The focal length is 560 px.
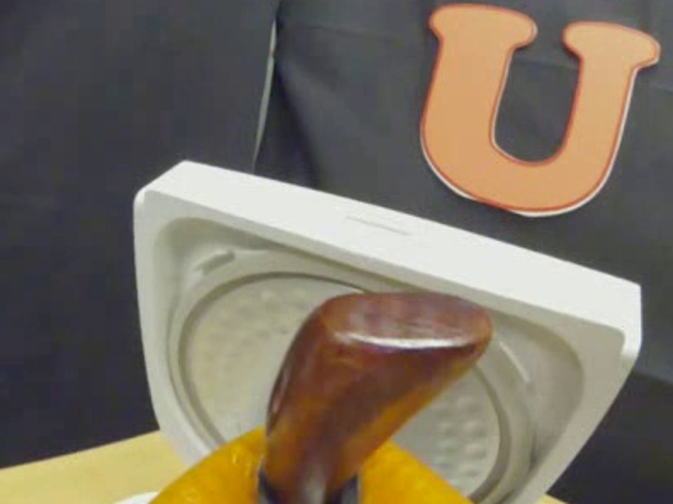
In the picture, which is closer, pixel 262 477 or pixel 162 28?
pixel 262 477

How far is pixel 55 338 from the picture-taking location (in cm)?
94.7

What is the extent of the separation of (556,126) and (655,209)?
0.585 ft

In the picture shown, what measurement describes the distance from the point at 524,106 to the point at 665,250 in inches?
11.13

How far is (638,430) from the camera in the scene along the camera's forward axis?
23.37 inches

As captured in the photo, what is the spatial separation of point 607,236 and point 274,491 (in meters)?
0.639

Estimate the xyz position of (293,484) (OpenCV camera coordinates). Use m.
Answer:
(-0.008, 0.055, 0.103)

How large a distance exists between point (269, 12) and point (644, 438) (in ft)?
2.834

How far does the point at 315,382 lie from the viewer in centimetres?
8.6

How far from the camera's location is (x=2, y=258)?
0.849 metres

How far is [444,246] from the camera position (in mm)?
200

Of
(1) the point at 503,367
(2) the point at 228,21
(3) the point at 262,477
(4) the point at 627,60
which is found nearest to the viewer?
(3) the point at 262,477

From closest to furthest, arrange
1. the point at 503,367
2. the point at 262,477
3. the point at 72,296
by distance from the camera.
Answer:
the point at 262,477 → the point at 503,367 → the point at 72,296

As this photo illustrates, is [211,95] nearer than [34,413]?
Yes

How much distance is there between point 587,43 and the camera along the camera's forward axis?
0.619 m

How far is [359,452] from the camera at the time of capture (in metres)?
0.097

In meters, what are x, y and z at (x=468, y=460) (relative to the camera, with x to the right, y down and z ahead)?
(0.060, 0.107, 0.225)

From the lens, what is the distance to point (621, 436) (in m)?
0.607

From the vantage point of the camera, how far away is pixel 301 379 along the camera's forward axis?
8.8 centimetres

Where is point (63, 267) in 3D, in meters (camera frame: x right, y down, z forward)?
(-0.490, 0.038, 0.900)

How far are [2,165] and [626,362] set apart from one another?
93.6 centimetres

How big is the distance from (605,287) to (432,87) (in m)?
0.599

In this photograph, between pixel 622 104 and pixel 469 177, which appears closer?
pixel 622 104
